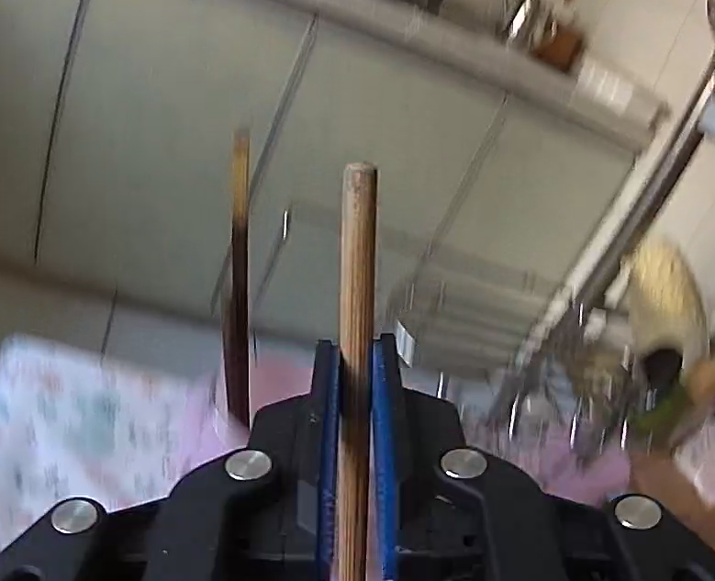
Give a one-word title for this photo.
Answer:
Grasping
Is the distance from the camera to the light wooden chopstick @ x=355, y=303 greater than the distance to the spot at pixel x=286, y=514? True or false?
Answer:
true
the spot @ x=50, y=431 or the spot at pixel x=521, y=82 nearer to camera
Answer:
the spot @ x=50, y=431
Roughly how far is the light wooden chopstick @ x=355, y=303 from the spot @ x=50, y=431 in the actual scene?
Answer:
13.3 inches
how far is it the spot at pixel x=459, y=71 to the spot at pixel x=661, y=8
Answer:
24.8 inches
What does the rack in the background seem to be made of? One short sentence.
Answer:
It seems to be made of metal wire.
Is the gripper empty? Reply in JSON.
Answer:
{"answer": "no"}
